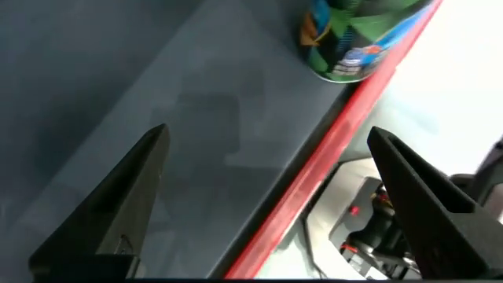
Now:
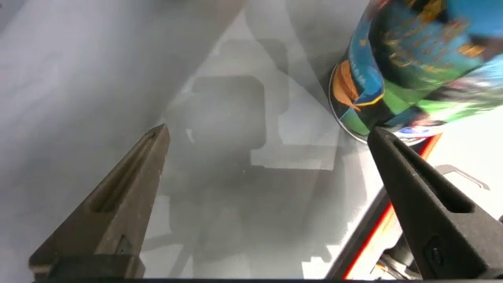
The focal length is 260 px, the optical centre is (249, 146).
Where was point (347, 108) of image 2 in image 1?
[311, 48]
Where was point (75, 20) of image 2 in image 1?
out of view
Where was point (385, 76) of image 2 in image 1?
[328, 2]
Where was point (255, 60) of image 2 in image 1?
[240, 14]
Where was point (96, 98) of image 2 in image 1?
[104, 40]
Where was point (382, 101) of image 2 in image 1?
[331, 28]
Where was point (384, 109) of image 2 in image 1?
[333, 37]
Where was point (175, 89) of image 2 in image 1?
[173, 34]
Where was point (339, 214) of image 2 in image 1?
[302, 130]
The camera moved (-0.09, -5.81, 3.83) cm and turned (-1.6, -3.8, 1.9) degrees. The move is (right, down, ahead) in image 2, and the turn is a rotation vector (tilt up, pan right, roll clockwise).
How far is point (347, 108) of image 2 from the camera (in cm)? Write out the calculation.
Match in image 1: (311, 48)
Lens distortion: small
With the camera's turn undone = (311, 48) rotated by (1.6, 3.8, -1.9) degrees = (327, 35)
Shift in y = 35 - 108 = -73 px
Pixels from centre = 35 - 146 = -111 px
Depth = (focal length * move down - pixels from centre * move ahead) / shift = (260 * (-5.81) - (-111) * 3.83) / (-73) = (-1510.6 - (-425.13)) / (-73) = -1085.47 / (-73) = 14.9 cm
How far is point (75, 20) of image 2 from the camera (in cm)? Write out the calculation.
Match in image 1: out of view, so can't triangulate
Estimated depth ~ 20.0 cm
